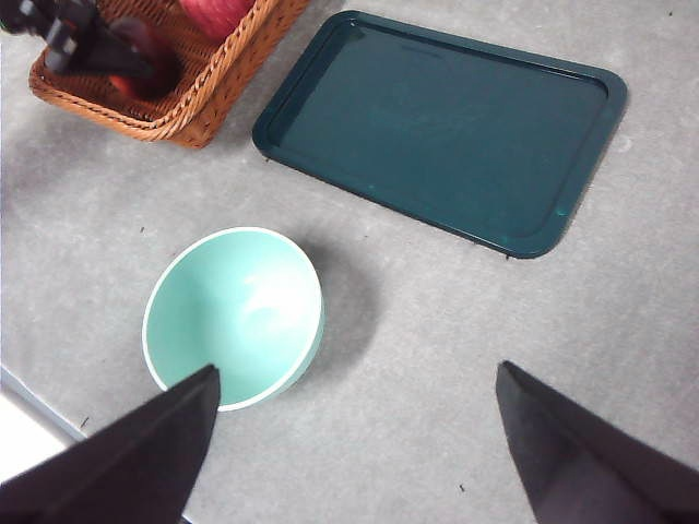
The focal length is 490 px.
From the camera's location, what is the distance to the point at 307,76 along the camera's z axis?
1.474 feet

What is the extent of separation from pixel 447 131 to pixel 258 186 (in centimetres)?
16.3

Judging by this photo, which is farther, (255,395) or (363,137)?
(363,137)

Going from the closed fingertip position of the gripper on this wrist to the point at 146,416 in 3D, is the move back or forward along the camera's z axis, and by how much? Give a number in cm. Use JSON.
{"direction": "back", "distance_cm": 2.9}

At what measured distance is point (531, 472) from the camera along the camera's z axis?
0.338ft

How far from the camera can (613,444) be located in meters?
0.082

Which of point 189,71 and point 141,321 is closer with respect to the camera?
point 141,321

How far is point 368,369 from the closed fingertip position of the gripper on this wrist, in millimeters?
218

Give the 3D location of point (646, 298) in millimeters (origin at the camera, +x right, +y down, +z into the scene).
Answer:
(181, 24, 312)

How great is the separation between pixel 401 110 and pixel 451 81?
48 mm

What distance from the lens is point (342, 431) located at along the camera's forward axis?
32.4 cm

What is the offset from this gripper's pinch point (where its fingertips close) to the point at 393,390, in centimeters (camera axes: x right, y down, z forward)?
(2.3, 5.7, 20.4)

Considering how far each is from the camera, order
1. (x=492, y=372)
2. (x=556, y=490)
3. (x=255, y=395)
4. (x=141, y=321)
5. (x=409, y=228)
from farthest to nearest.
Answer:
(x=141, y=321), (x=409, y=228), (x=492, y=372), (x=255, y=395), (x=556, y=490)

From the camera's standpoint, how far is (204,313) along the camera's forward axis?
14.17 inches

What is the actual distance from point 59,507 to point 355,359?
0.913 ft

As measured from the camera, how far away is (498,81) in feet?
1.305

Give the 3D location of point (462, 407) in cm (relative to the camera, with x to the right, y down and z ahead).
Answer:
(6.6, 9.3, 31.2)

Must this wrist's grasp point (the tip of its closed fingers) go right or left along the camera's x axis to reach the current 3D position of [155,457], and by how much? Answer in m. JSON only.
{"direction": "left", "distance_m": 0.038}

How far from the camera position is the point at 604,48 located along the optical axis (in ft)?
1.278

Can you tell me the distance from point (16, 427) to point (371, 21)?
0.451 metres

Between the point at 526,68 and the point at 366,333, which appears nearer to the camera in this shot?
the point at 366,333

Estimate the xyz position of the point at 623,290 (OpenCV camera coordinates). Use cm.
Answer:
(16.9, 1.9, 31.7)

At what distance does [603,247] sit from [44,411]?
0.430 m

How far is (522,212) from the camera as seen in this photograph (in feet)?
1.145

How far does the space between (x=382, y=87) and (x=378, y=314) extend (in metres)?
0.202

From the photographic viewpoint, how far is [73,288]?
1.384 feet

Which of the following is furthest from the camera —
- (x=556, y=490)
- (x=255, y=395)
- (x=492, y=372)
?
(x=492, y=372)
